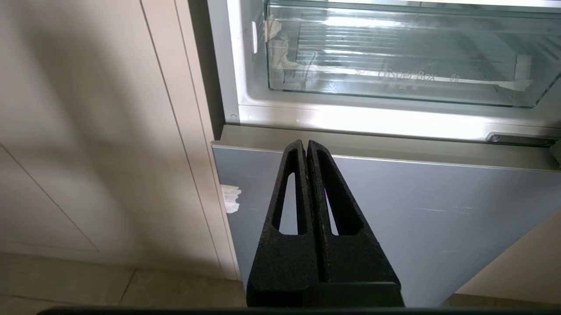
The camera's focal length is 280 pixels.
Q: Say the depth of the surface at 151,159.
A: 64.5 centimeters
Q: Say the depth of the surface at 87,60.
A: 48.0 centimeters
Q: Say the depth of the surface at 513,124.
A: 46.3 centimeters
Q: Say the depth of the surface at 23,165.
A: 71.7 centimeters
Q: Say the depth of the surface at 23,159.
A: 70.2 centimeters
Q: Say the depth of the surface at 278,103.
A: 48.0 centimeters
